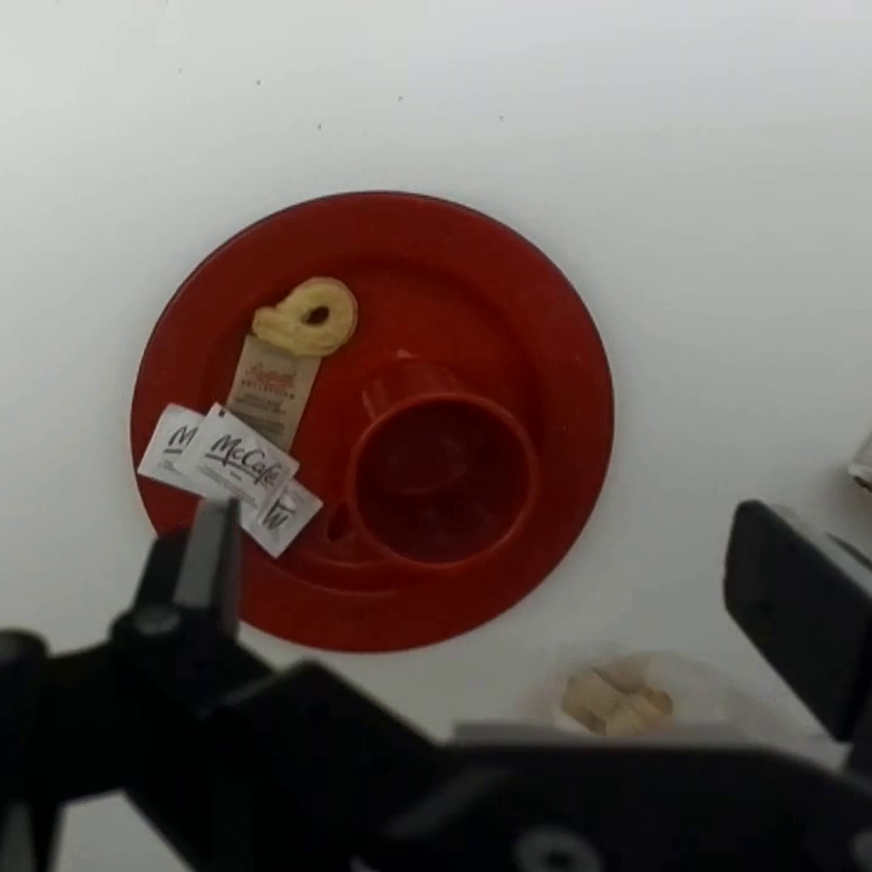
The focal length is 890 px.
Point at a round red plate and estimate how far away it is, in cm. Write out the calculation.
Pixel: (564, 365)
Edge pixels: (210, 253), (541, 584)
Size in the image = sqrt((541 - 210)^2 + (584 - 253)^2) = 468 px
Real size ≈ 26.1 cm
Distance = focal length * real size / size in the image = 890 * 26.1 / 468 = 49.6 cm
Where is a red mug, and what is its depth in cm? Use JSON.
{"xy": [445, 485], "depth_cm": 49.2}
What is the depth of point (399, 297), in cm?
46.6
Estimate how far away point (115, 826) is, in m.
0.576
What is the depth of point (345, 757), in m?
0.086
